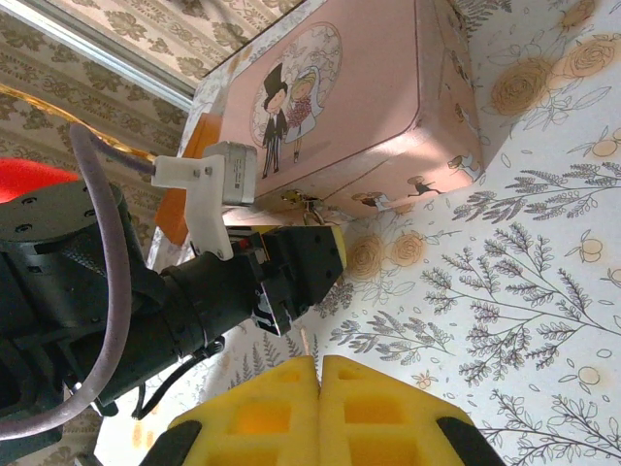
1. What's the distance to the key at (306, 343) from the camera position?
Approx. 346 mm.
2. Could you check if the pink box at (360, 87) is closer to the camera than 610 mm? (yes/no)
Yes.
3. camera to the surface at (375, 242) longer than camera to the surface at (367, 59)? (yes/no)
Yes.
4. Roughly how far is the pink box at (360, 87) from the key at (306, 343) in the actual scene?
Approx. 221 mm.
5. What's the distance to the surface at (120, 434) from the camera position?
Approx. 559 mm.
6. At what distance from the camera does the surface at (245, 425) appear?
Approx. 72 mm.
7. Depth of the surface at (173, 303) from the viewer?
Approx. 224 mm.
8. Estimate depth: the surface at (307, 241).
Approx. 270 mm.
